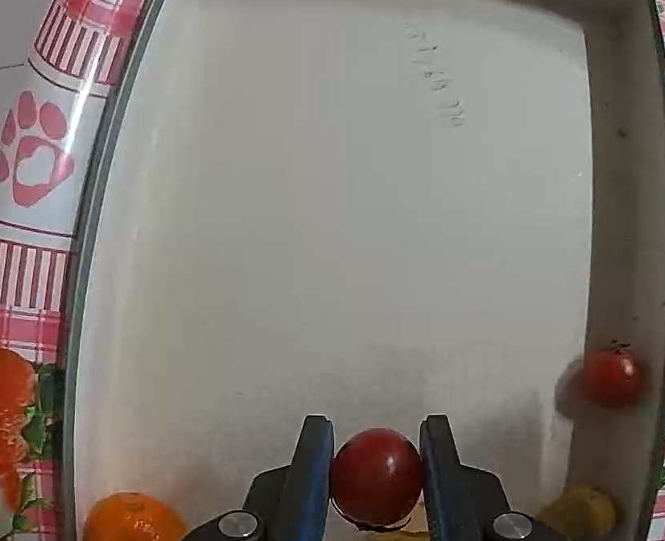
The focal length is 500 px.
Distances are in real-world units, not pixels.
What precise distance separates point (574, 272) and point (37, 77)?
235mm

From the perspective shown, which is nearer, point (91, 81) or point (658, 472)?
point (658, 472)

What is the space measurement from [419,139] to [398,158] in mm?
12

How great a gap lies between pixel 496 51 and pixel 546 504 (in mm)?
197

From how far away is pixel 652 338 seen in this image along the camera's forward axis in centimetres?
16.2

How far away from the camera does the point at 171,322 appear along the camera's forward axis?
18.6 centimetres

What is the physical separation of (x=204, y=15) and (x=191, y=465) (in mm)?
195

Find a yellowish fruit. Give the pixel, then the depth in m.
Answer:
[579, 509], 0.156 m

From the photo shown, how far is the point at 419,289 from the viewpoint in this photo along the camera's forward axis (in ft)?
0.608

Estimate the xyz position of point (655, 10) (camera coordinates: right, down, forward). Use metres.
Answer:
(0.143, -0.123, 0.169)

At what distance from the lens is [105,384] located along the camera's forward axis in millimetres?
176

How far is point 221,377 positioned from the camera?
18.2cm

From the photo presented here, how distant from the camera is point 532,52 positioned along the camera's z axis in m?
0.199

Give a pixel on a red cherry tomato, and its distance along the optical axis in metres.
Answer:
[377, 477], 0.106 metres

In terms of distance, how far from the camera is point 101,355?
173 mm

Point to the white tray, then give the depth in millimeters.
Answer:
(373, 139), 193 millimeters

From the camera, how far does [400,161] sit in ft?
0.630

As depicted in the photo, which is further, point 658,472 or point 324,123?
point 324,123

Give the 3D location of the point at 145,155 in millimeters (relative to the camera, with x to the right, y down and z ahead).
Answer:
(-77, -48, 191)

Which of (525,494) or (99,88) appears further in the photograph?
(99,88)
